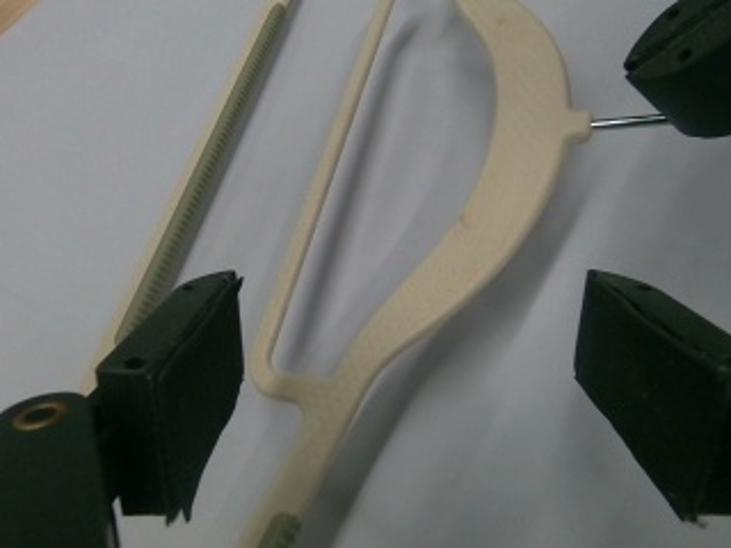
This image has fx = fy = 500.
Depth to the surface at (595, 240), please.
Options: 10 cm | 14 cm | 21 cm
14 cm
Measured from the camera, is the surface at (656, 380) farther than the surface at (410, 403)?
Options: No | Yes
No
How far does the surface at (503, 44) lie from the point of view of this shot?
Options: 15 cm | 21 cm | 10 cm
15 cm
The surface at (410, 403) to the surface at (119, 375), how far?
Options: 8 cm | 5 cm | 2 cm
8 cm
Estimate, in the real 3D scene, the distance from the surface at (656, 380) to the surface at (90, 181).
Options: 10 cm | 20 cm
20 cm
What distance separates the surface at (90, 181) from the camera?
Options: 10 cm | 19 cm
19 cm
